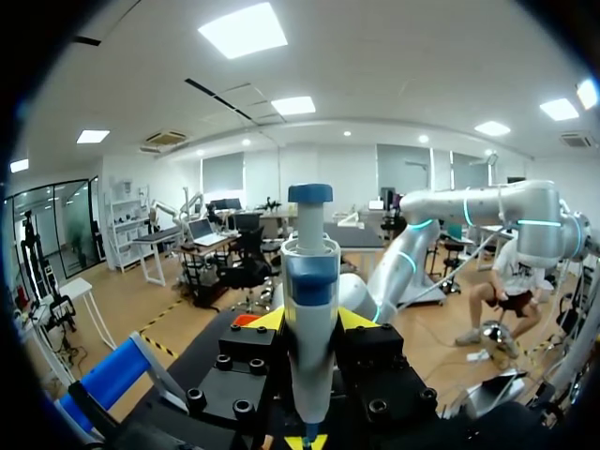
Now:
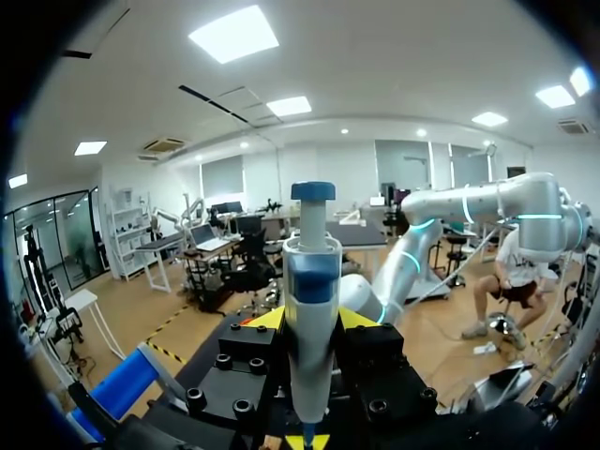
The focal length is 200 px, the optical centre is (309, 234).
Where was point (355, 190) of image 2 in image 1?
[354, 193]
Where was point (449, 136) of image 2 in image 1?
[451, 143]
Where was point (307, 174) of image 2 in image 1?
[308, 175]
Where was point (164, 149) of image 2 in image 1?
[166, 142]
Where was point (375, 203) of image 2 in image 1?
[374, 207]
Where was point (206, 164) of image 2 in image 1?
[207, 159]
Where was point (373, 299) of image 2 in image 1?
[368, 299]
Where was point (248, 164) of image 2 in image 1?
[249, 161]
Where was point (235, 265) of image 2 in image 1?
[231, 262]
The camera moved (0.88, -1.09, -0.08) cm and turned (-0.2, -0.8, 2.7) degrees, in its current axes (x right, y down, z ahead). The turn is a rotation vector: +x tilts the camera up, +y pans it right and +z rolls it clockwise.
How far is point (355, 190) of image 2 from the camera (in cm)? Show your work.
In image 1: (354, 193)
Lens distortion: small
Without the rotation = (354, 193) rotated by (0.2, 0.8, -2.7) degrees = (355, 190)
Disparity in x = 355 − 355 = 0 px, too small to triangulate
Depth by eye ≈ 495.2 cm
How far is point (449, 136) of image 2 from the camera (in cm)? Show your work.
In image 1: (451, 143)
Lens distortion: too large to triangulate
Depth by eye ≈ 357.8 cm
